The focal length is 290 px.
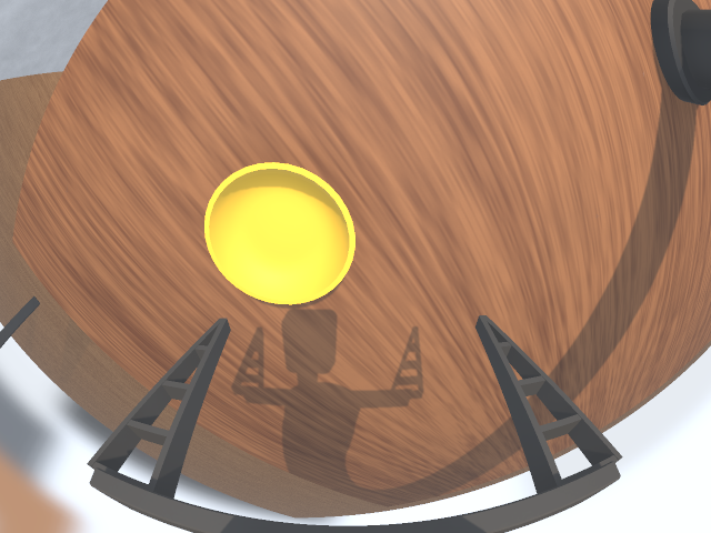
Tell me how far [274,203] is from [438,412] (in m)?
0.248

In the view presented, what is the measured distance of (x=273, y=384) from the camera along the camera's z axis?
238 millimetres

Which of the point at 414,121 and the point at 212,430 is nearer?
the point at 414,121

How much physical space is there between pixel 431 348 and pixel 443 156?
0.140m

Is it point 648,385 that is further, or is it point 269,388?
point 648,385

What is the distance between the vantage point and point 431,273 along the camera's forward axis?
17.6 cm

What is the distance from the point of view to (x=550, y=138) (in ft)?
0.423

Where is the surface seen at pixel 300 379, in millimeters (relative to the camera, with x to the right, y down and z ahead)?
(-47, 96, 232)

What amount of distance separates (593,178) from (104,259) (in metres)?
0.358

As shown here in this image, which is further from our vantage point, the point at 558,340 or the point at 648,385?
the point at 648,385

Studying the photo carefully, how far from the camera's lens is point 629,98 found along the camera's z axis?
0.348 feet

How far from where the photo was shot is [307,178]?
0.130 m

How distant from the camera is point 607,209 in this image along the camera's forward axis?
0.148 metres

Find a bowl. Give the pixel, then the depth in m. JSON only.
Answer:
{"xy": [279, 233], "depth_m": 0.159}

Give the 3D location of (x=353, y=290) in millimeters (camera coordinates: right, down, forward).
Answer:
(-1, 15, 183)

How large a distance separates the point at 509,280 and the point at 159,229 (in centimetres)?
23.5

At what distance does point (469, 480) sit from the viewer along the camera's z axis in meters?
0.411

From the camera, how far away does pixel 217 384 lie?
0.802 feet
